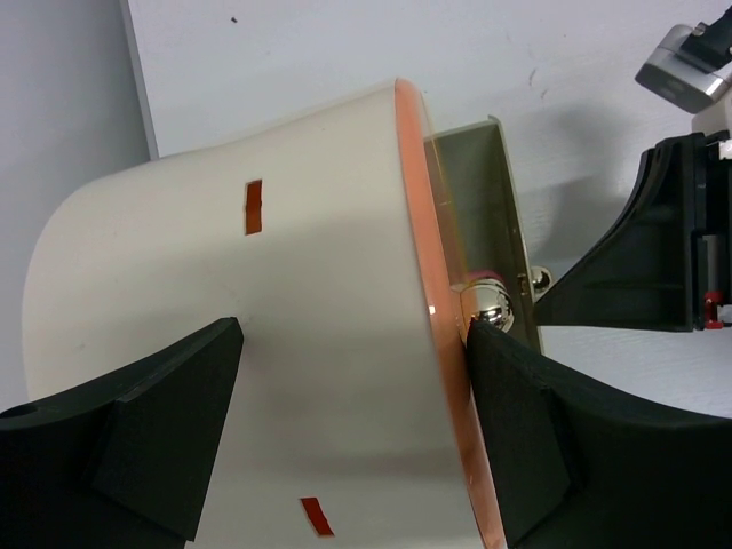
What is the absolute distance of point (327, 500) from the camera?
156mm

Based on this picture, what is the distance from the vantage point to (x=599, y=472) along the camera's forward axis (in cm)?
6.5

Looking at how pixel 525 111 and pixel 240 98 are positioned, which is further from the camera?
pixel 240 98

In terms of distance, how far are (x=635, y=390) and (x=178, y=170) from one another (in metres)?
0.363

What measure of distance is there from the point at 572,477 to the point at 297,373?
0.297ft

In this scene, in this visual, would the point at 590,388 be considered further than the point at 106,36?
No

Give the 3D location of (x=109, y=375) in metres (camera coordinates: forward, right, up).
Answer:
(0.096, -0.056, -0.022)

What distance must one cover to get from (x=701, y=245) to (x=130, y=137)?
20.81 inches

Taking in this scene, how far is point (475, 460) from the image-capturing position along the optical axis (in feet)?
0.467

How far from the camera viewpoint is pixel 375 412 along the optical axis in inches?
5.51

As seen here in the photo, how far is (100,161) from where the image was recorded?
0.460 metres

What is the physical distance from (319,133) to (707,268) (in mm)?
179

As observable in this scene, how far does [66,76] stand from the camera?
17.51 inches

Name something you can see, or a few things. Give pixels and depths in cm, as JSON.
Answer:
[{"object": "gold knob", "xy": [498, 309], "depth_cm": 16.8}, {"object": "drum", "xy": [286, 286], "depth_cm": 14.5}]

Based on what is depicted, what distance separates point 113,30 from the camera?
1.636 ft

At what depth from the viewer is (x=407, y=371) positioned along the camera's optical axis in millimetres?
135

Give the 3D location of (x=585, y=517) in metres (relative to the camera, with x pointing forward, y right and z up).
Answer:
(0.071, 0.034, -0.039)

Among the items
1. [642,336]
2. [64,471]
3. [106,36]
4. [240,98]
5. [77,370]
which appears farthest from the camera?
[106,36]
